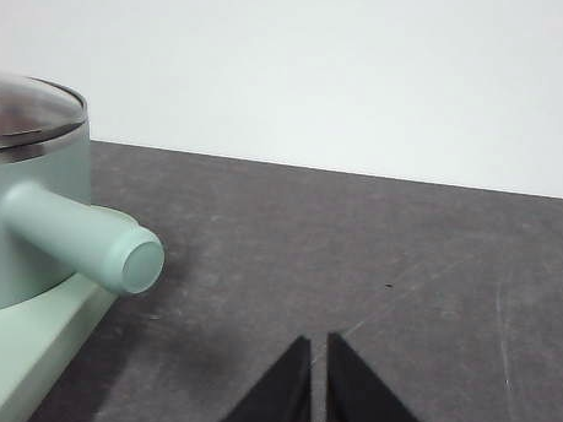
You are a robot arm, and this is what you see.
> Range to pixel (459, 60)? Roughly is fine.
67 cm.
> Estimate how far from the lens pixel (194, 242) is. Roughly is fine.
Approximately 51 cm.
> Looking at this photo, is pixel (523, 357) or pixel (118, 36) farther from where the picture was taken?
Probably pixel (118, 36).
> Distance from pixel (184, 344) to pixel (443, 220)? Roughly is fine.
It's about 36 cm.
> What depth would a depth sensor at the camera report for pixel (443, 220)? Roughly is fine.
It's 62 cm away.
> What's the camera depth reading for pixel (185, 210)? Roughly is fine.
Roughly 58 cm from the viewpoint.
